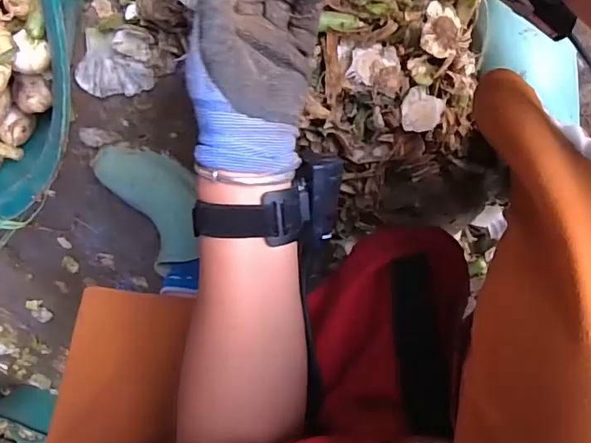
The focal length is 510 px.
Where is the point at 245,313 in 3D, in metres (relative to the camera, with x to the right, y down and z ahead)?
(-0.031, 0.059, 0.322)

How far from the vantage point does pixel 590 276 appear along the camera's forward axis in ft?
0.517

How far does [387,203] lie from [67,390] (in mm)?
374

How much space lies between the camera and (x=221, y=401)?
311mm

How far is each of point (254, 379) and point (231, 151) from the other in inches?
5.69

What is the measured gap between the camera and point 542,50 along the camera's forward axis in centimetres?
38.2

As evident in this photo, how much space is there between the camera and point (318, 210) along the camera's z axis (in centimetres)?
36.6

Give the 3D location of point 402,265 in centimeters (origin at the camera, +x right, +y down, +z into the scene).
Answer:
(8.2, 3.6, 39.1)

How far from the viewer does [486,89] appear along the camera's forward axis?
0.307m

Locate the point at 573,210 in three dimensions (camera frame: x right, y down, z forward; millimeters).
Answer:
(114, -1, 189)

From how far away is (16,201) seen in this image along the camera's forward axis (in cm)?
45.2

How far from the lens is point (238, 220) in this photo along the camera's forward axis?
0.322 metres

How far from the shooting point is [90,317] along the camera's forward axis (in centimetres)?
52.0

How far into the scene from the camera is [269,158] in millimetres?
318
